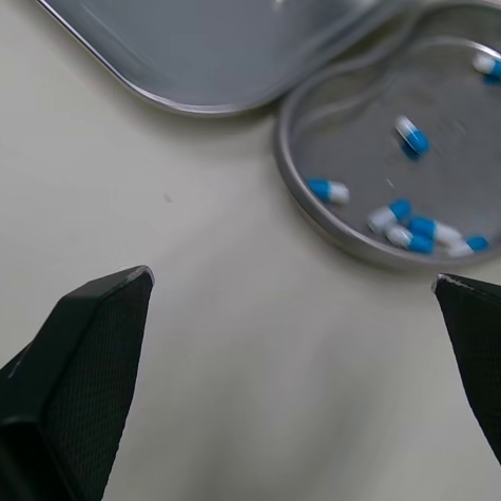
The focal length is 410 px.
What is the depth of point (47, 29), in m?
0.21
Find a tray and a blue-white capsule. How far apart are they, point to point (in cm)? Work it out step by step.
Tray: at (334, 134), depth: about 20.1 cm
Blue-white capsule: at (415, 137), depth: about 20.3 cm
Difference across the image: about 4.0 cm
Depth difference = 20.3 - 20.1 = 0.2 cm
Total distance = sqrt(difference across the image^2 + depth difference^2) = sqrt(4.0^2 + 0.2^2) = 4.0 cm
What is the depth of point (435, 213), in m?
0.19
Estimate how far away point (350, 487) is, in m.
0.13
